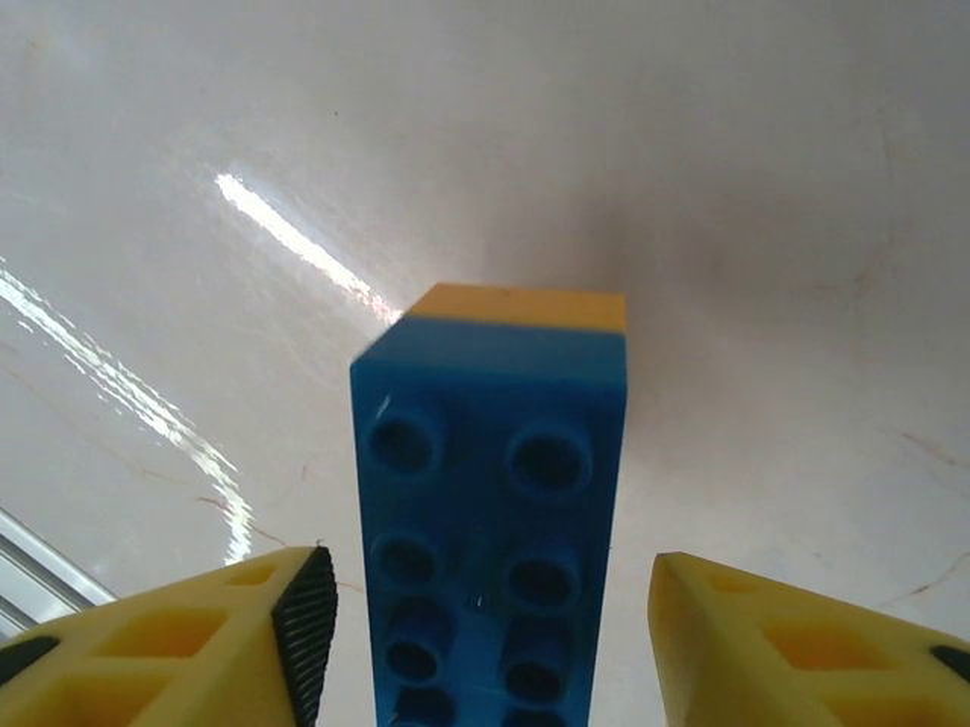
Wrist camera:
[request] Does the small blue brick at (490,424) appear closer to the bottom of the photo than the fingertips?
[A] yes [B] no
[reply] [B]
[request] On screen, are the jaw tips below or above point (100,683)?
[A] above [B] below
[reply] [A]
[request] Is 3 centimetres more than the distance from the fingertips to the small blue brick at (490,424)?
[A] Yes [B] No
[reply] [B]
